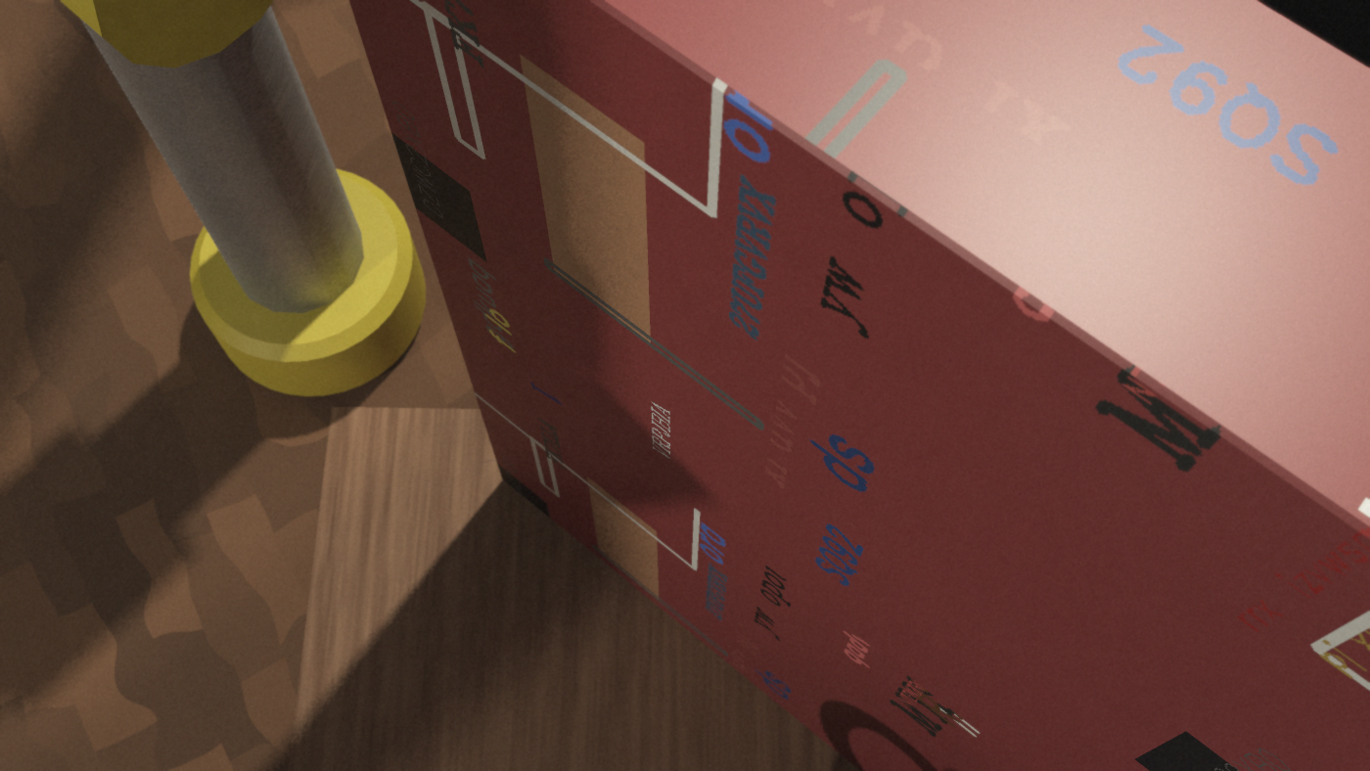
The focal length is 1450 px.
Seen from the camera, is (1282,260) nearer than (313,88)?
Yes

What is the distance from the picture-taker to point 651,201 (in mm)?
220

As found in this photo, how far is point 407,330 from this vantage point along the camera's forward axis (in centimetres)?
46.8

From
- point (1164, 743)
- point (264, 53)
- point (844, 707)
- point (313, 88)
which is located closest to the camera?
point (1164, 743)

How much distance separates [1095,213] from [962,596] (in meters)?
0.102

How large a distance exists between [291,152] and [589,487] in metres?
0.118

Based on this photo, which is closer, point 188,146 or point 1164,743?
point 1164,743

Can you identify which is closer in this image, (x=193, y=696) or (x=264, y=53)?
(x=264, y=53)

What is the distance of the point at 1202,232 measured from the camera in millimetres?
172

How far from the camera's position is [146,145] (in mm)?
510

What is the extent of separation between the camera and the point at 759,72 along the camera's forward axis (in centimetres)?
18.1

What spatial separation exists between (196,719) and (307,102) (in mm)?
186

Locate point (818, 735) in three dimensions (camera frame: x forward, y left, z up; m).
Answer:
(0.427, -0.039, -0.103)

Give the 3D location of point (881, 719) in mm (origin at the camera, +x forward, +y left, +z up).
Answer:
(363, -49, -84)

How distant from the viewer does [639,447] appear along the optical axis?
326 millimetres

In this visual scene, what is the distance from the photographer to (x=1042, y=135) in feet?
0.582

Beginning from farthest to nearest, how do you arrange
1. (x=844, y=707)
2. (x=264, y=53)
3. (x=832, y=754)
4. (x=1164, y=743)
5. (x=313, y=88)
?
(x=313, y=88)
(x=832, y=754)
(x=844, y=707)
(x=264, y=53)
(x=1164, y=743)

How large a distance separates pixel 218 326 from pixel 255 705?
116mm

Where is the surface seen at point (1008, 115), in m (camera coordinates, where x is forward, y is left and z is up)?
(0.179, -0.040, 0.033)

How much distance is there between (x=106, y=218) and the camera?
1.633 ft

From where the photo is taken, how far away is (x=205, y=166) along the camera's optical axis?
1.209 feet

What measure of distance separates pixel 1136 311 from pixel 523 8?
9.3 cm

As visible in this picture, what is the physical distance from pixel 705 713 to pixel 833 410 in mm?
220
